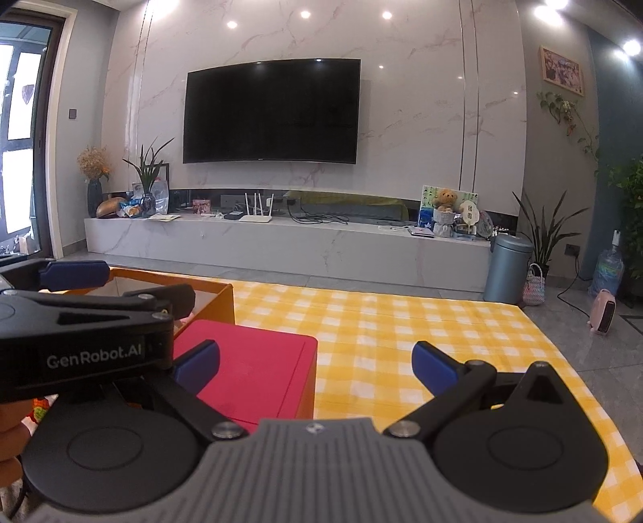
Question: how far is the spot at pixel 370,311 from the red lid seen at 257,366 in real life
(Unit: cm) Return JSON.
Answer: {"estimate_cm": 36.0}

Question: Let me know how far beyond the red lid seen at 257,366 the spot at pixel 363,57 sits along the viewing direction. (Unit: cm) Return JSON.
Answer: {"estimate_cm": 136.5}

Question: Out of the spot at pixel 442,232 and the spot at pixel 210,385, which one is the farther away? Return JSON.
Answer: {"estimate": "spot at pixel 442,232"}

Question: From the camera, how far is the spot at pixel 226,296? (Unit: cm) Return JSON.
Answer: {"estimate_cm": 33.5}

Question: How far is the spot at pixel 370,311 from where the picture was taken? (Unit: cm) Return JSON.
Answer: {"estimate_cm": 53.3}

Question: Compute the depth of the spot at pixel 301,349 in camera coordinates. (Unit: cm) Return JSON.
Answer: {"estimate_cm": 22.3}

Question: What's the distance from my viewpoint to the spot at pixel 531,250? (Unit: cm) Return JSON.
Answer: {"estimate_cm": 135.5}

